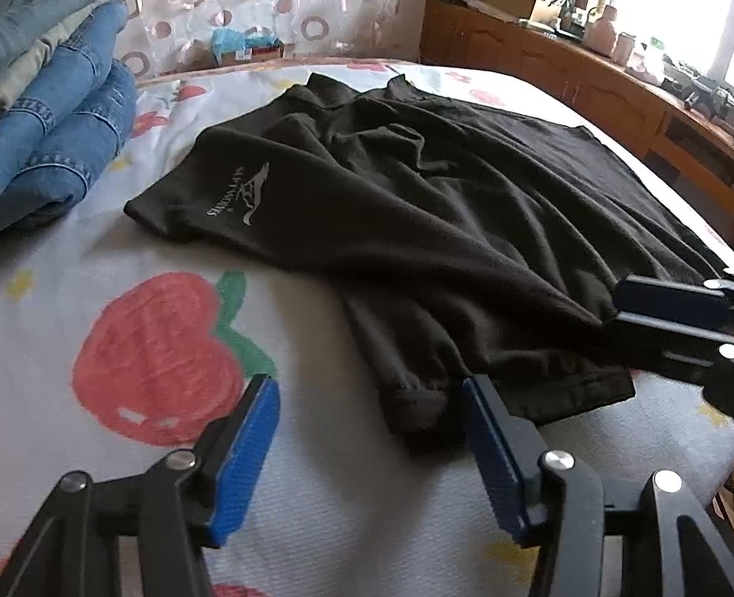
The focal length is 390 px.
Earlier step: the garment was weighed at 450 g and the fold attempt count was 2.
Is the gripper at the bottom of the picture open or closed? The gripper is open, with its two fingers apart.
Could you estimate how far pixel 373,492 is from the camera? Its depth is about 107 mm.
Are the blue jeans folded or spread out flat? The blue jeans are folded.
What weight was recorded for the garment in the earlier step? 450 g
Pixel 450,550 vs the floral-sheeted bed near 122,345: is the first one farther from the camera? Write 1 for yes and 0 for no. 0
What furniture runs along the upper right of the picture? It is a row of brown wooden cabinets.
